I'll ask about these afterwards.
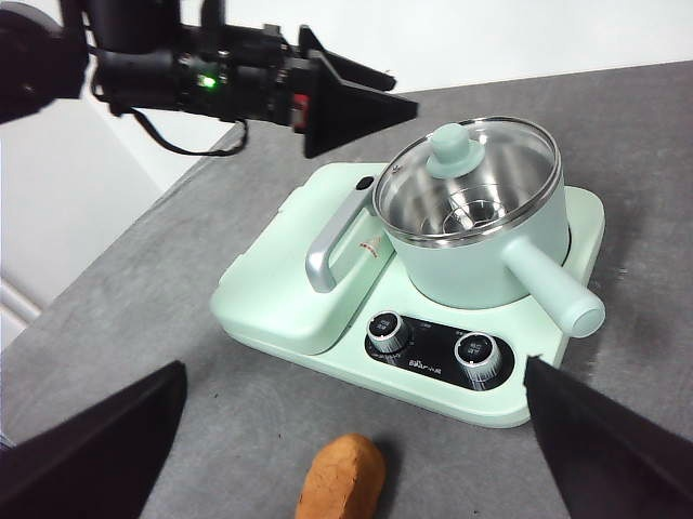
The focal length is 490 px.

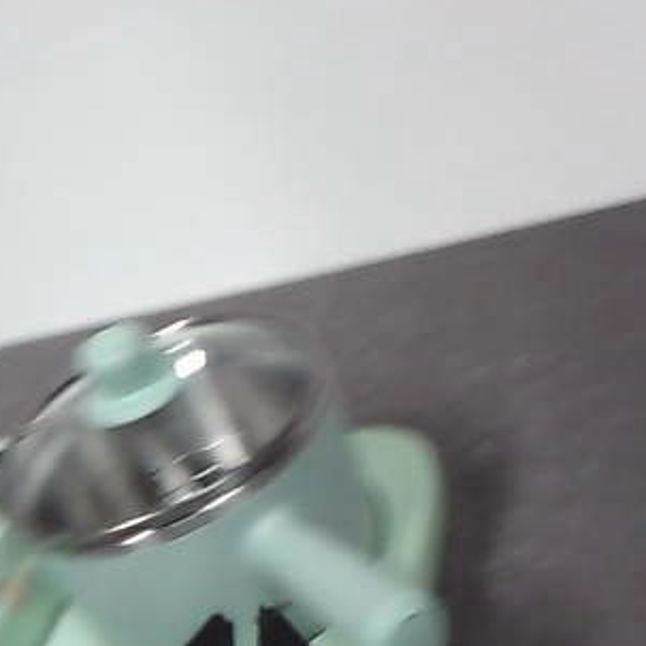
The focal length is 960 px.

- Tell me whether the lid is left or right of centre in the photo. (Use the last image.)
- left
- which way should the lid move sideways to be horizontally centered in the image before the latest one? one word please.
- left
